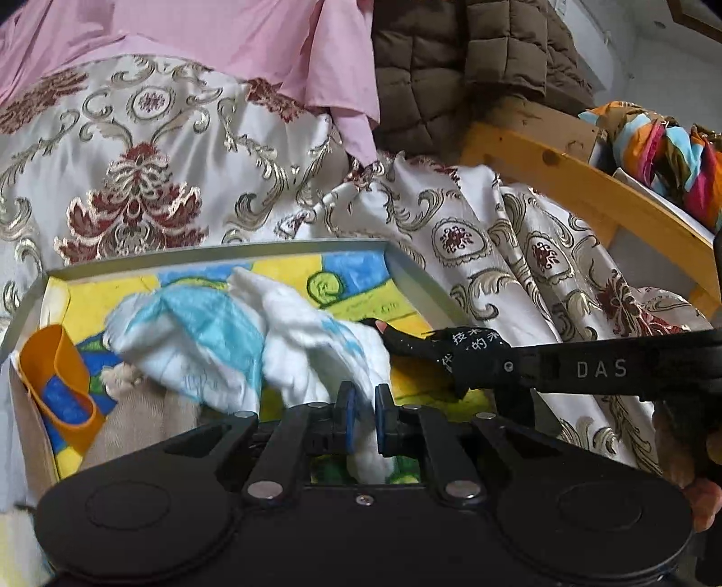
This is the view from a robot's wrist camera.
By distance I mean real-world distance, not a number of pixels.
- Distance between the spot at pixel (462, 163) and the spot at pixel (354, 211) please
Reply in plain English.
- It's about 242 mm.
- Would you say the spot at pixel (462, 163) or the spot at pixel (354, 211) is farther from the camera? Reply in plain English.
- The spot at pixel (462, 163), it's more distant.
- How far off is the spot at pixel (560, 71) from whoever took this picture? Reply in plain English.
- Close to 490 mm.
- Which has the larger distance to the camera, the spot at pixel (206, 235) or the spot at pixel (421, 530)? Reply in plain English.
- The spot at pixel (206, 235) is more distant.
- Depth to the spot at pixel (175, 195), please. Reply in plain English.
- Approximately 297 mm.
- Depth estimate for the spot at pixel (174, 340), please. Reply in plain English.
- Roughly 115 mm from the viewpoint.
